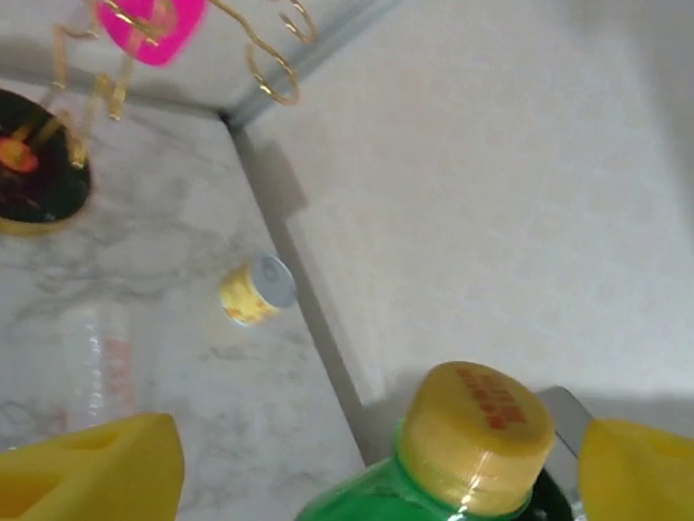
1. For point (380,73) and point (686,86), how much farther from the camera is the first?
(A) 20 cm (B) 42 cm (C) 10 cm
A
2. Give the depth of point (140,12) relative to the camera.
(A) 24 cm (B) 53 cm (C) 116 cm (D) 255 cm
B
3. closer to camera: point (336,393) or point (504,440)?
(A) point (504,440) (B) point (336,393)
A
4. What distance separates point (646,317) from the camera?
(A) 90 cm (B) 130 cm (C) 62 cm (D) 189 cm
C
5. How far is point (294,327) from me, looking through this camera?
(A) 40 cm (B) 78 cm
B
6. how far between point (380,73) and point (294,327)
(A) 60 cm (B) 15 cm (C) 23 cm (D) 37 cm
D
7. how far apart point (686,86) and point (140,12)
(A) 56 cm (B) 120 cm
A
